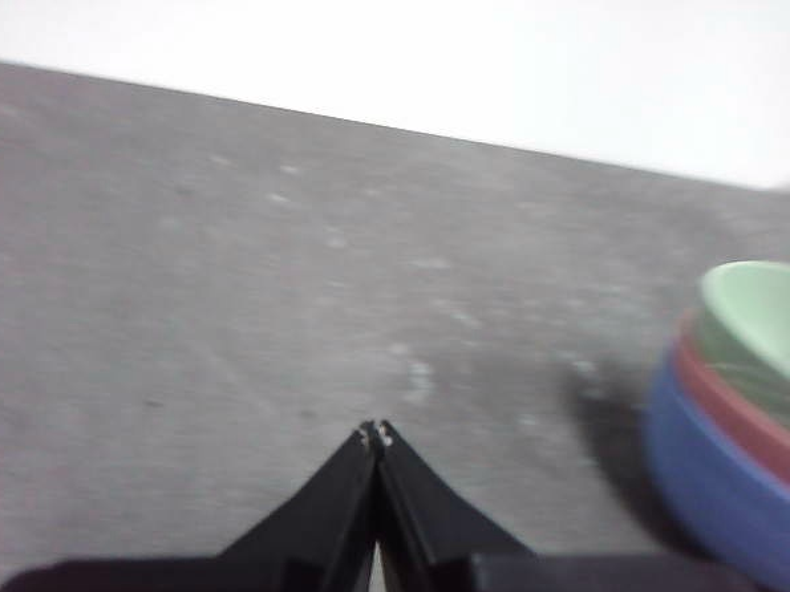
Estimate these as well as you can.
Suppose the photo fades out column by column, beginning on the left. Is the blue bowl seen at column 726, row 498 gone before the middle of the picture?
no
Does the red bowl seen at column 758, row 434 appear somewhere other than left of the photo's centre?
yes
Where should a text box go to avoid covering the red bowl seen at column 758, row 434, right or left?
left
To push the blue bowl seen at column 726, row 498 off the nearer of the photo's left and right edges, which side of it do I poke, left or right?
left
